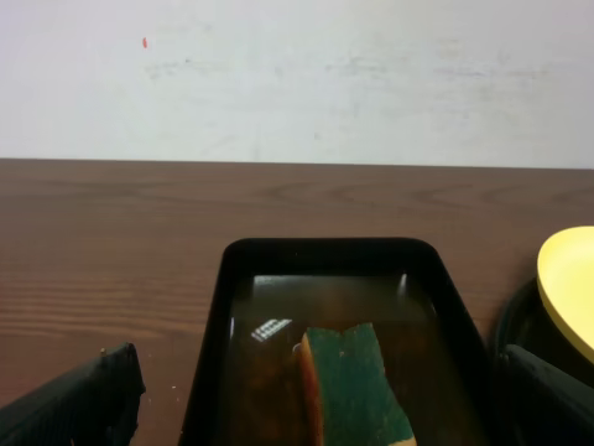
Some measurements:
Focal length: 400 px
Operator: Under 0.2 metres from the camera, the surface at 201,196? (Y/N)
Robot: N.
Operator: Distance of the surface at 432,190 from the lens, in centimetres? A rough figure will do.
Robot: 54 centimetres.
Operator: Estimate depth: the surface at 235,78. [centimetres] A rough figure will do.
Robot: 54 centimetres.
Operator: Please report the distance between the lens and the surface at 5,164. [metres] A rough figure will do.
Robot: 0.60 metres.
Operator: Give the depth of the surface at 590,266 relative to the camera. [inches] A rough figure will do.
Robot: 14 inches.
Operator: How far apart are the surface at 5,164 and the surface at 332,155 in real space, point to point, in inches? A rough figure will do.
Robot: 19 inches.
